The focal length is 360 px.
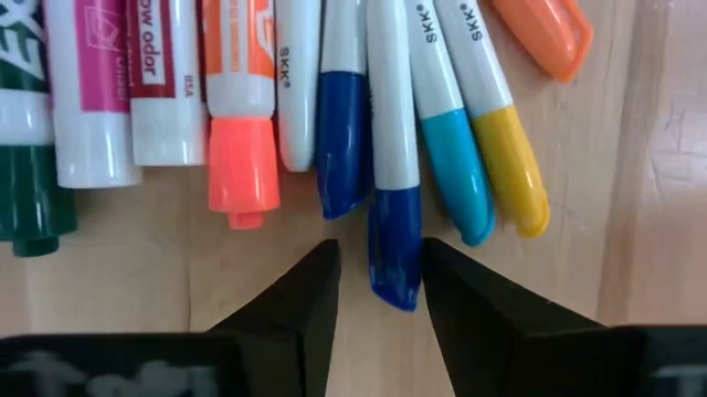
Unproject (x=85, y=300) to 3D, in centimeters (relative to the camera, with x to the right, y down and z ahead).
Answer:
(-7.9, 3.0, 10.6)

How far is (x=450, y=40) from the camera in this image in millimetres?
95

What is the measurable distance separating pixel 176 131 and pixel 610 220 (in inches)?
5.05

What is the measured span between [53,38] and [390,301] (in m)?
0.105

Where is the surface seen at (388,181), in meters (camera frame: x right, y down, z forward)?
(0.009, -0.004, 0.095)

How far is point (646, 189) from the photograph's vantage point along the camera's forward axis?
112 millimetres

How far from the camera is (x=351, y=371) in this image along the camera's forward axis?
0.115 metres

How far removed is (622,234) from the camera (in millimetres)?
114

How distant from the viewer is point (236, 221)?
9.3 centimetres

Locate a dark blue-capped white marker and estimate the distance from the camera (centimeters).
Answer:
(393, 165), 9.4 centimeters

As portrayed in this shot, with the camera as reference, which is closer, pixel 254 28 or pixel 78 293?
pixel 254 28

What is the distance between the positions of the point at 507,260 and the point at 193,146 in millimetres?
96

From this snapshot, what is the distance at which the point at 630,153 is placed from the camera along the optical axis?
0.362 feet

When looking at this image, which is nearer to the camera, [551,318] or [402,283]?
[551,318]

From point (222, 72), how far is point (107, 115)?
0.097 ft

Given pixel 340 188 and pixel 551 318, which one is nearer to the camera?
pixel 551 318

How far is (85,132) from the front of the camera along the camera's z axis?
0.277 feet

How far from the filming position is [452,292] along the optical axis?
0.082 m
